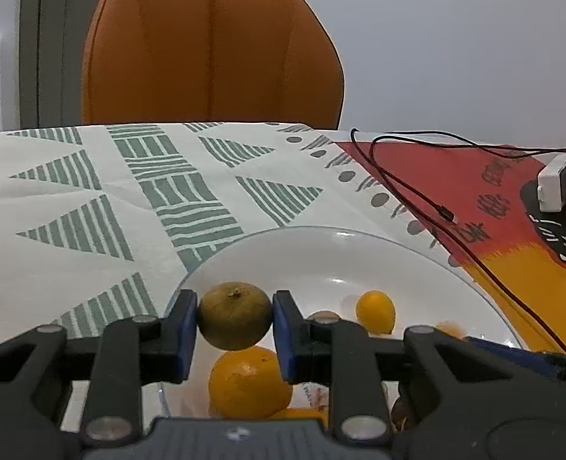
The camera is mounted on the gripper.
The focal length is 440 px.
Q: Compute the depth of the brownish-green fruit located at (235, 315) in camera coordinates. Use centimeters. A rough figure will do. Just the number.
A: 13
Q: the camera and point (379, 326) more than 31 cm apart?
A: no
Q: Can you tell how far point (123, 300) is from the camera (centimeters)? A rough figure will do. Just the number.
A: 23
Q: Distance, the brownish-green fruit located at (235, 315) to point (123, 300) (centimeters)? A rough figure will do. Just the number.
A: 13
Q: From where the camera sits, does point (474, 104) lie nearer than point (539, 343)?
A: no
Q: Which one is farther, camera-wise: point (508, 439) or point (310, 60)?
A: point (310, 60)
